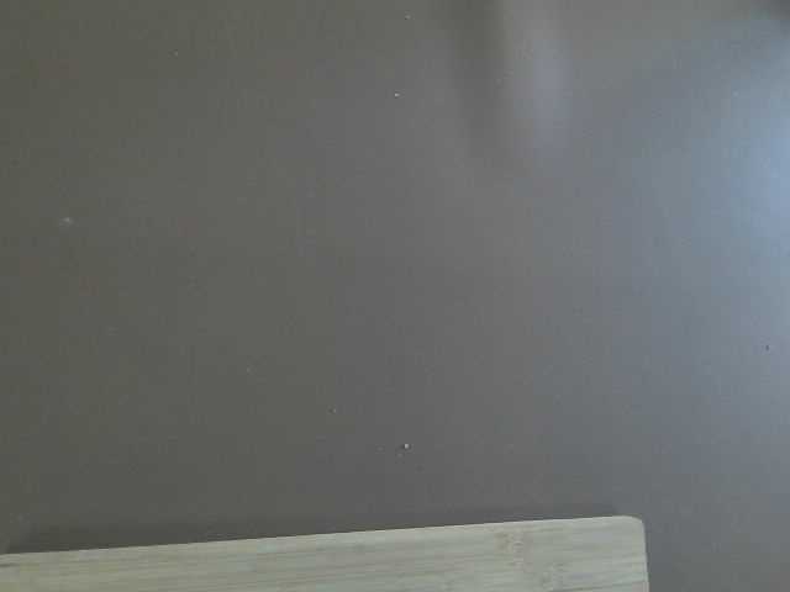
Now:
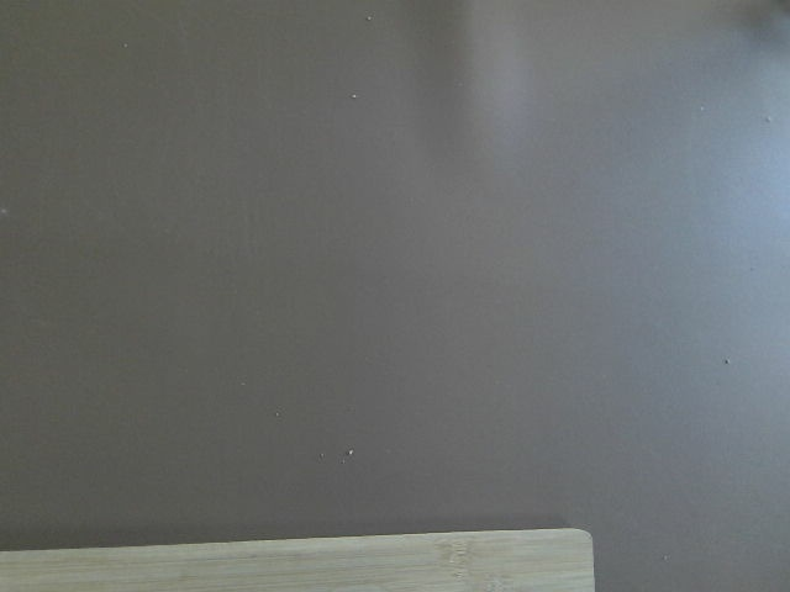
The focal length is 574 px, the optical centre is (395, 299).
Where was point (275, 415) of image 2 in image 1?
[332, 411]
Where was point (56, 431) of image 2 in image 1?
[125, 432]
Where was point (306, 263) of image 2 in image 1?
[355, 262]
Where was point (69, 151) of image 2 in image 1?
[124, 159]
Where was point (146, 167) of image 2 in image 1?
[198, 172]
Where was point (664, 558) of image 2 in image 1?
[712, 543]
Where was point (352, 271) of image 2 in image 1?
[399, 269]
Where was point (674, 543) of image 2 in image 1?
[722, 528]
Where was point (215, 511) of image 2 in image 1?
[279, 506]
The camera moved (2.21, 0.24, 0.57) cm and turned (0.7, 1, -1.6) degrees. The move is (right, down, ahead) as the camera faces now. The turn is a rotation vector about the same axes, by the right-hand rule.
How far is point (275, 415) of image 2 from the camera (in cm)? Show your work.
Match in image 1: (332, 411)
Lens distortion: small
Corrected for the turn = (332, 411) rotated by (-0.7, -1, 1.6) degrees = (318, 417)
Parallax in x = 318 - 275 = 43 px
Pixels from centre = 318 - 395 = -77 px
Depth = (focal length · move right - pixels from centre · move ahead) / parallax = (574 · 2.21 - (-77) · 0.57) / 43 = (1268.54 - (-43.89)) / 43 = 1312.43 / 43 = 30.5 cm
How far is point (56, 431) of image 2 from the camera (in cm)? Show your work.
Match in image 1: (125, 432)
Lens distortion: small
Corrected for the turn = (125, 432) rotated by (-0.7, -1, 1.6) degrees = (108, 433)
Parallax in x = 108 - 56 = 52 px
Pixels from centre = 108 - 395 = -287 px
Depth = (focal length · move right - pixels from centre · move ahead) / parallax = (574 · 2.21 - (-287) · 0.57) / 52 = (1268.54 - (-163.59)) / 52 = 1432.13 / 52 = 27.5 cm
